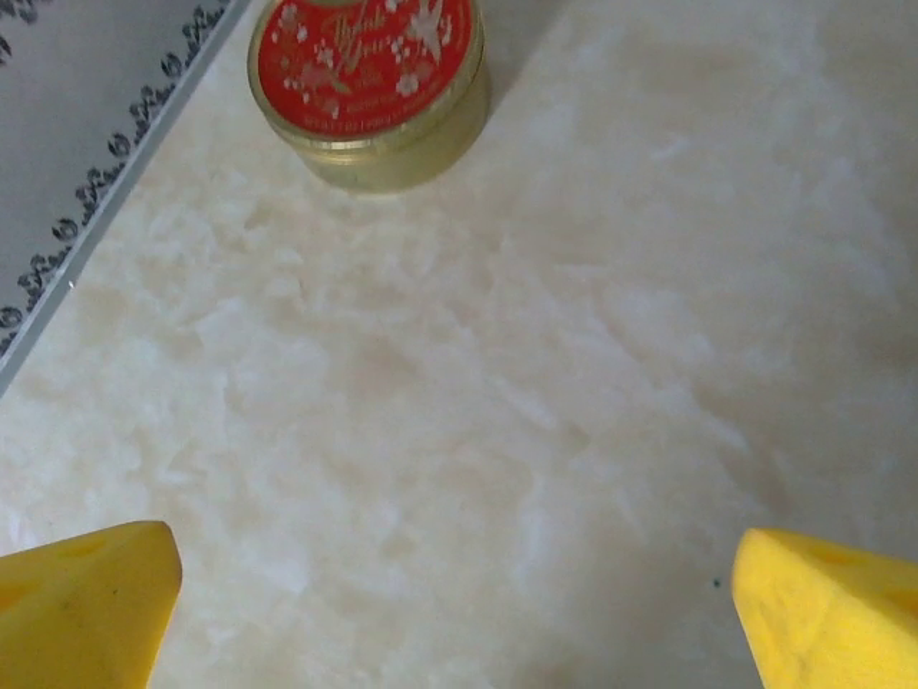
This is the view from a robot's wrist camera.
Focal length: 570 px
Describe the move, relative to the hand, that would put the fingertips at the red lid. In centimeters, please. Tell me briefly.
It needs 4.2 centimetres left, 7.3 centimetres up and 17.9 centimetres forward.
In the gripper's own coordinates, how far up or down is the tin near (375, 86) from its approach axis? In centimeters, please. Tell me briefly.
It's 6.8 centimetres up in the gripper's frame.
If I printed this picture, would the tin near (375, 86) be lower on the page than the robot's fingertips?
No.
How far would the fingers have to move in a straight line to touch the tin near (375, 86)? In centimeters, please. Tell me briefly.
The tin is 18.7 centimetres away.
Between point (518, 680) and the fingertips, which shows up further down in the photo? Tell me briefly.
Point (518, 680) is further down in the photo.
